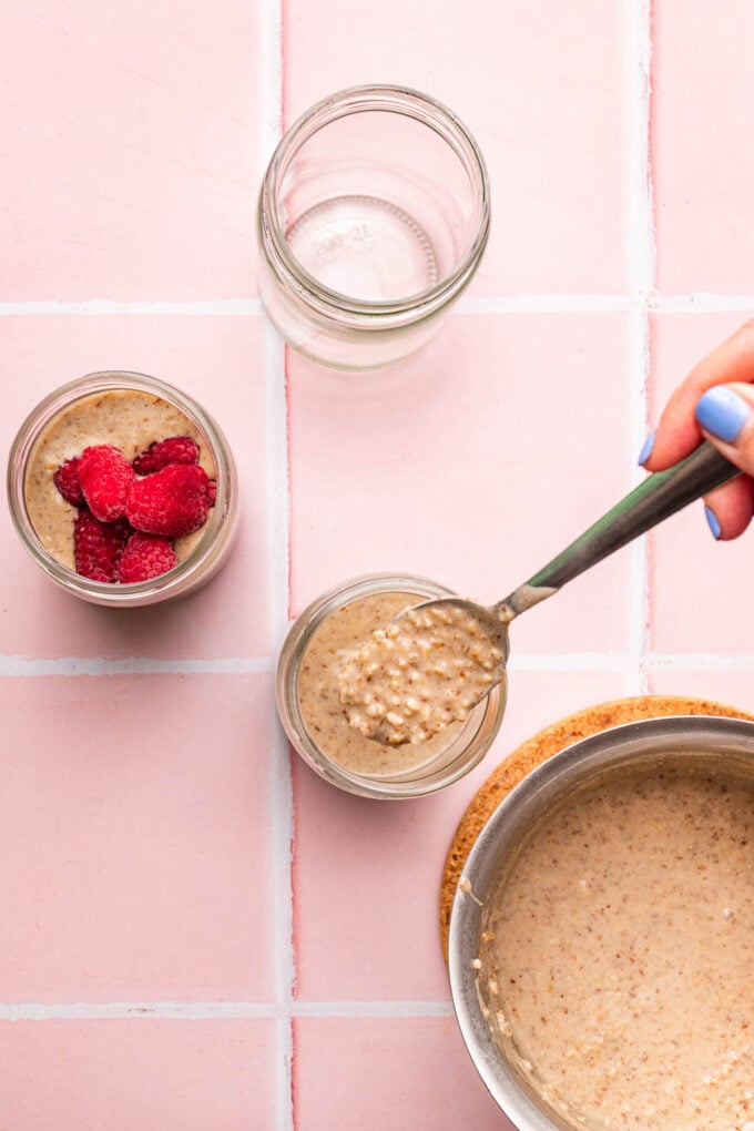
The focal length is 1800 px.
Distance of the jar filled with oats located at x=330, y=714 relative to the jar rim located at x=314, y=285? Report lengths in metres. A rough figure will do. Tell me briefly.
Roughly 0.13 m.

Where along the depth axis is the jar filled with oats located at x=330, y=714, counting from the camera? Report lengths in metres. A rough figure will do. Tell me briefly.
I'd estimate 0.54 m.

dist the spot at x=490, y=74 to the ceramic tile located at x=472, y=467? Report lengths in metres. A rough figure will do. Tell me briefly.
Approximately 0.13 m.

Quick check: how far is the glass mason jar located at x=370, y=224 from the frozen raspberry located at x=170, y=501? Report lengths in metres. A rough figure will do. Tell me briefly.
0.12 m or so.

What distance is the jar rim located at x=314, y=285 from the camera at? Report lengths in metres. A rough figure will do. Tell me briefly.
It's 0.53 m away.

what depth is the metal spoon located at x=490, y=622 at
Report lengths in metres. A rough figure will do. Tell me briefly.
Somewhere near 0.52 m.

